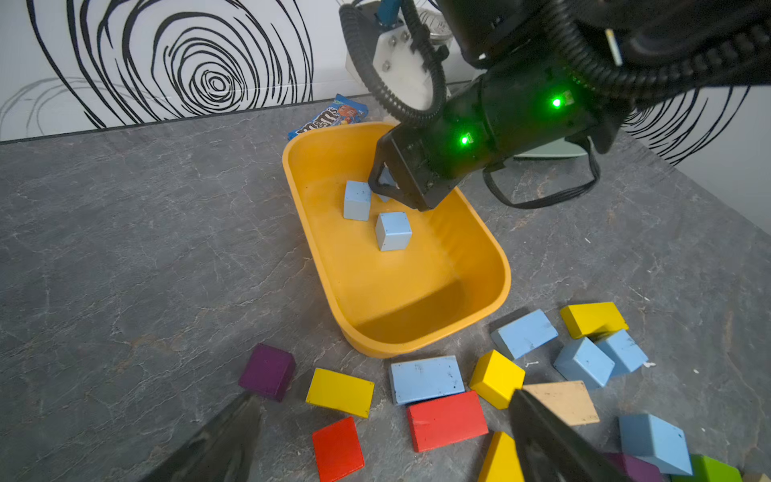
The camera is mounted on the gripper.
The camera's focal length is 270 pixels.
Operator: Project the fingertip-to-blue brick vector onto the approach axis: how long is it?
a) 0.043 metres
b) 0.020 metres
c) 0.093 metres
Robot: c
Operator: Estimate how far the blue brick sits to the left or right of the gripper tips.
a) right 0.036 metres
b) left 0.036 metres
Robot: a
